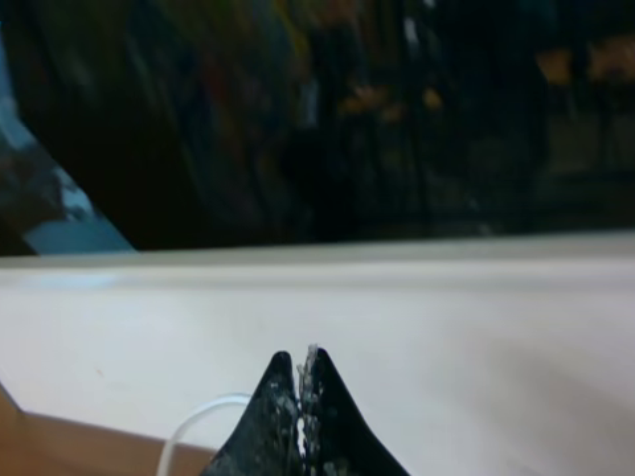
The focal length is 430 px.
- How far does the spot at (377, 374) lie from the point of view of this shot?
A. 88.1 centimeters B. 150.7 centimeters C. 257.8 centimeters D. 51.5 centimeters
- D. 51.5 centimeters
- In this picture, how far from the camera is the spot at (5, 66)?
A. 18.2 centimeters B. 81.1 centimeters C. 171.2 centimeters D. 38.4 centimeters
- B. 81.1 centimeters
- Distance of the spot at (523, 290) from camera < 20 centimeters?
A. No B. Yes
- A. No
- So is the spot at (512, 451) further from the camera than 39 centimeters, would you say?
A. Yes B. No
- A. Yes
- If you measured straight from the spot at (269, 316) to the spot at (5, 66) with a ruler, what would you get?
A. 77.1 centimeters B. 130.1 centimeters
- A. 77.1 centimeters
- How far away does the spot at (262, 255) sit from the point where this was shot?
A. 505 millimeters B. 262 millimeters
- A. 505 millimeters
